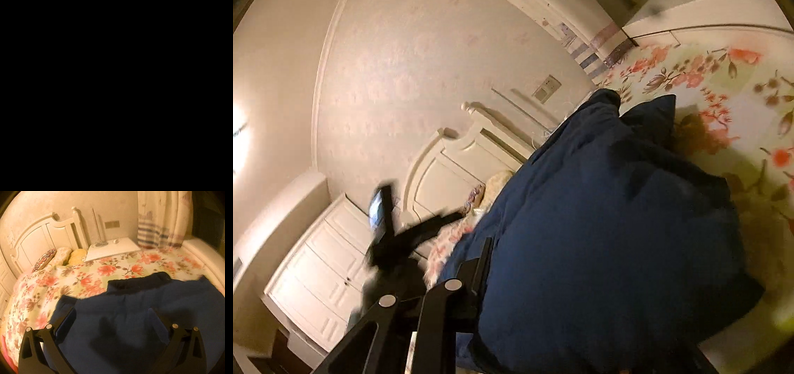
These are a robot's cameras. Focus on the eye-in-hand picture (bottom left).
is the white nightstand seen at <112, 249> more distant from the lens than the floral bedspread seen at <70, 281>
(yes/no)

Yes

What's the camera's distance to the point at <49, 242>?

Roughly 84 cm.

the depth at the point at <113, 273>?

Around 33 cm.

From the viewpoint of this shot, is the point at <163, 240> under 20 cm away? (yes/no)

No

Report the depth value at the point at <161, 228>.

51 cm.

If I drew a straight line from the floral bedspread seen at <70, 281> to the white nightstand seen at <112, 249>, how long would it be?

Just about 61 cm.

